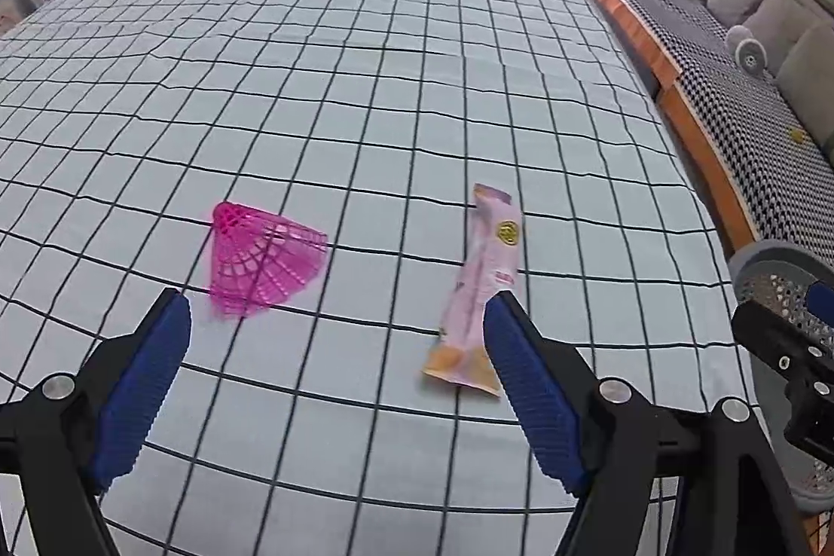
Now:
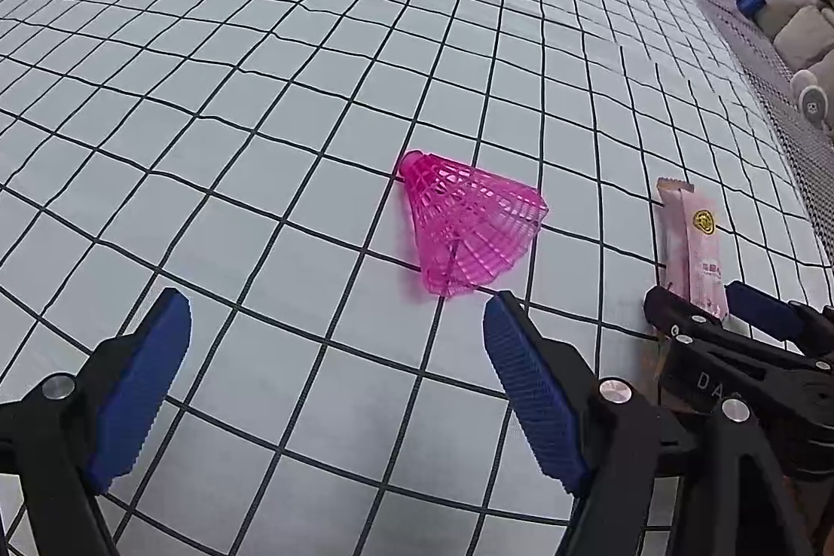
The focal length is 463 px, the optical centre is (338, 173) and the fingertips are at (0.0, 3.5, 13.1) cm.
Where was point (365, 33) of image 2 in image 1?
[210, 101]
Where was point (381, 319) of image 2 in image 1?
[194, 336]
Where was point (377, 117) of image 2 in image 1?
[207, 176]
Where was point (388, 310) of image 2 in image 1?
[202, 330]
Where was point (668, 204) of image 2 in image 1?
[480, 209]
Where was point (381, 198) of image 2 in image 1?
[202, 243]
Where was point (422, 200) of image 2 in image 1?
[224, 240]
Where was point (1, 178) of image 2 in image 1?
out of view
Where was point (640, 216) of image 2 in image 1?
[450, 222]
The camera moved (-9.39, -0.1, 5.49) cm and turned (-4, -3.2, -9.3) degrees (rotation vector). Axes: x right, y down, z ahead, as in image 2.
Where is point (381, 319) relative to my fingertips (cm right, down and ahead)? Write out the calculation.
In image 1: (194, 336)
Lens distortion: too large to triangulate
Depth by eye ≈ 18.1 cm
Right of the camera ≈ 1.7 cm
Down from the camera ≈ 5.9 cm
Offset = (right, down, depth) - fingertips = (1.7, 5.9, 18.1) - (0.0, 3.5, 13.1) = (1.7, 2.4, 5.0) cm
Would the fingertips close on that exact spot? no
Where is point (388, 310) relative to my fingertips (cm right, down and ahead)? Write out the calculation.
In image 1: (202, 330)
Lens distortion: too large to triangulate
Depth by eye ≈ 18.4 cm
Right of the camera ≈ 2.1 cm
Down from the camera ≈ 5.6 cm
Offset = (right, down, depth) - fingertips = (2.1, 5.6, 18.4) - (0.0, 3.5, 13.1) = (2.1, 2.1, 5.3) cm
Would the fingertips close on that exact spot? no
